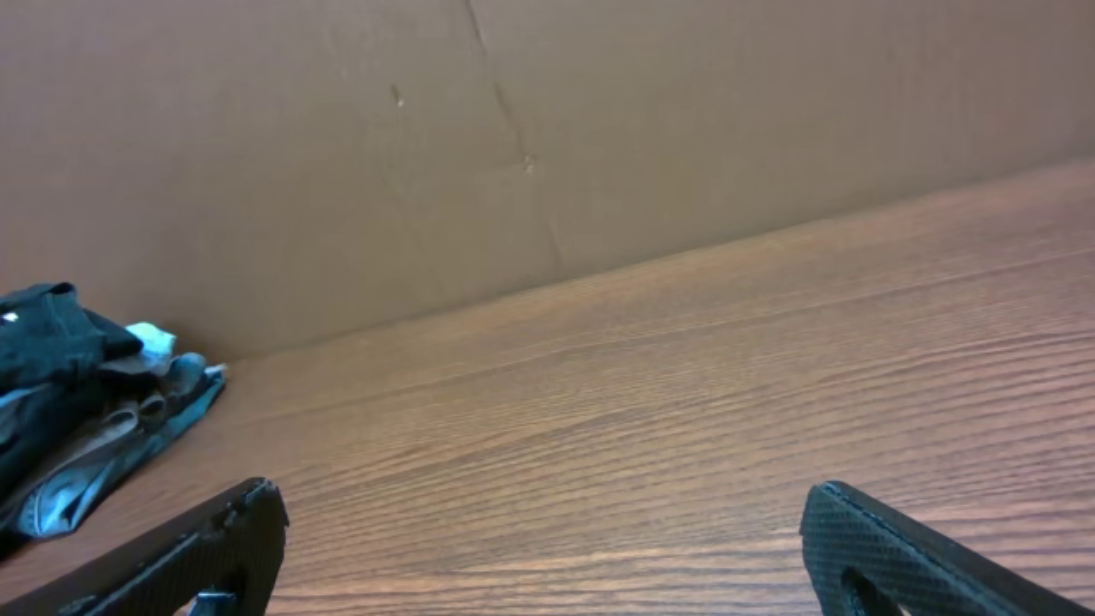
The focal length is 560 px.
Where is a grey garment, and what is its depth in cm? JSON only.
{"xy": [124, 438], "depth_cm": 54.1}
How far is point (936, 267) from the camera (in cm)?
44.5
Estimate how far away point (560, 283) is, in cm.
65.2
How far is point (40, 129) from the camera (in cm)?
60.0
